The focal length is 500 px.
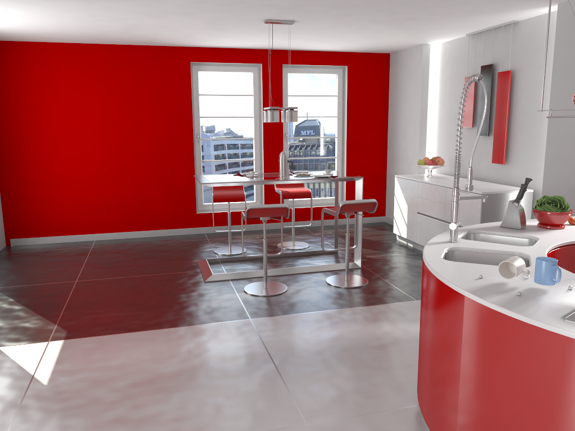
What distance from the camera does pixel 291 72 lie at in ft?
24.0

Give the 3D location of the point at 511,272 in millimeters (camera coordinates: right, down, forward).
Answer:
(974, 248, 2167)

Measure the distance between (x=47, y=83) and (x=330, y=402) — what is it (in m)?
5.59

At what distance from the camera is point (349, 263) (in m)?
5.47

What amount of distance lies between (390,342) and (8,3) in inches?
167

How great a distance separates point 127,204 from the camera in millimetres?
6896

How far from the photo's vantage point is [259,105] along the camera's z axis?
7.28 metres

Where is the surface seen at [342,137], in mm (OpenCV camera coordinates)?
(847, -1203, 7705)

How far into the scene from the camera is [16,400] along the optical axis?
2858mm

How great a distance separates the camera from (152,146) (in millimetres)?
6854

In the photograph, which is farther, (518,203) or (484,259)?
(518,203)

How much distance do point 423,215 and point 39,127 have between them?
500 centimetres

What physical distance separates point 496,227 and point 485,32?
11.0 feet

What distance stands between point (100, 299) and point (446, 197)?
3.71 m

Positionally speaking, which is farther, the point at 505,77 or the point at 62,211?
the point at 62,211

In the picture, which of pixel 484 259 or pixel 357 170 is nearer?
pixel 484 259

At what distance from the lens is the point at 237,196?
5946mm

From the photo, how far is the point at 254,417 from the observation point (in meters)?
2.68

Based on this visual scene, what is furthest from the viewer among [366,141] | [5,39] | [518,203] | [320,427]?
[366,141]

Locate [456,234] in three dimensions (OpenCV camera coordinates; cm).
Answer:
(96, 11, 283)

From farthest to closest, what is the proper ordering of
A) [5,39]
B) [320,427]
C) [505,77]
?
[5,39]
[505,77]
[320,427]

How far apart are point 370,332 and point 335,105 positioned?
460 cm

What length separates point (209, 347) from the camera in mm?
3534
